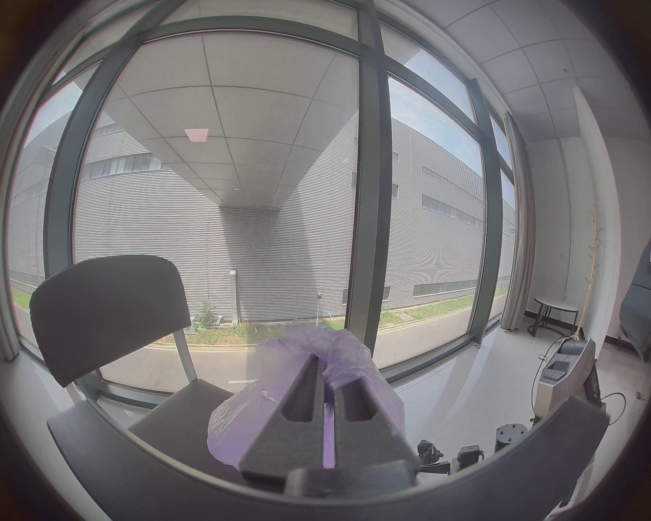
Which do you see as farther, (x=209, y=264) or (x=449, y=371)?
(x=449, y=371)

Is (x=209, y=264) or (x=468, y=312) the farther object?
(x=468, y=312)

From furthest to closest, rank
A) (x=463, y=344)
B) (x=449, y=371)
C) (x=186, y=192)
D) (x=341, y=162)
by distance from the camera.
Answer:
(x=463, y=344), (x=449, y=371), (x=341, y=162), (x=186, y=192)

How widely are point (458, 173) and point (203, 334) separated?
182.4 centimetres

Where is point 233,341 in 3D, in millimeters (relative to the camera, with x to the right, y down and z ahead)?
(-395, 340, 651)

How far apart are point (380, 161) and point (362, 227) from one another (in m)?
0.283

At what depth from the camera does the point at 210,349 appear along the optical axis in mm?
618

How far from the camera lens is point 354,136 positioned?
0.730 m

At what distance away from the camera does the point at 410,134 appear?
2.715 feet

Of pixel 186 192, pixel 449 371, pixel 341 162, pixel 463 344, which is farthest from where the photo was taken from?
pixel 463 344

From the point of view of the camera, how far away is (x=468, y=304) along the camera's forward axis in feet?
4.197

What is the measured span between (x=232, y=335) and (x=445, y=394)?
4.081ft

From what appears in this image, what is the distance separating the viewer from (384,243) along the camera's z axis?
67.2 cm

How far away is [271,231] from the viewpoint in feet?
2.171

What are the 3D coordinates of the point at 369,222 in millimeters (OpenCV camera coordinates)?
(178, -161, 697)

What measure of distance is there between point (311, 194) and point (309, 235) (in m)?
0.174

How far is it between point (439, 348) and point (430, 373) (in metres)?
0.285

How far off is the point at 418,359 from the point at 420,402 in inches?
14.57

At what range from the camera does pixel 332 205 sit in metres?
0.735

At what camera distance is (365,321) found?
0.698 meters

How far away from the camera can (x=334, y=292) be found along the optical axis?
0.795 metres

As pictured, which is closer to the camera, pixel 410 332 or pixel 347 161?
pixel 347 161

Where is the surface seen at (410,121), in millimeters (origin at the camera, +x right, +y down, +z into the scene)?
(507, -845, 818)
